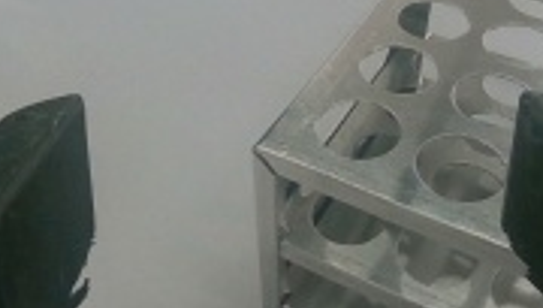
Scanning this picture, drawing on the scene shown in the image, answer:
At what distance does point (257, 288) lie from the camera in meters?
0.202

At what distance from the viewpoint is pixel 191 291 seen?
202 millimetres

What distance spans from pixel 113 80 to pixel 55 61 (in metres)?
0.030

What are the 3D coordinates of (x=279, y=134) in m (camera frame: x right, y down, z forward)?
(0.002, -0.004, 0.146)

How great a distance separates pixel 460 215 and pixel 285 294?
0.069 m

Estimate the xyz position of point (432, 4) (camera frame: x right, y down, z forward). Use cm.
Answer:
(4.4, -4.1, 18.0)

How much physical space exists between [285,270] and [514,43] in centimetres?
8.5

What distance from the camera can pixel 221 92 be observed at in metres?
0.266

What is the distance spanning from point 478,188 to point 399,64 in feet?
0.146

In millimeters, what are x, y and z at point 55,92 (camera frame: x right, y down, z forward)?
(-89, -25, 267)

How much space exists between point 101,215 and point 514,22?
14.2 centimetres

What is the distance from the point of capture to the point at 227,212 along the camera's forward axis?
0.731 ft

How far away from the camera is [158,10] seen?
308 mm

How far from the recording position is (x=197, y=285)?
20.3 centimetres

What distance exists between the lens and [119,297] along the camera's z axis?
200 mm

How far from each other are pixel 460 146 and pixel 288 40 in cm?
16.0

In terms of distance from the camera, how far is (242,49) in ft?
0.940

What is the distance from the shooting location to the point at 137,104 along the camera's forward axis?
262mm
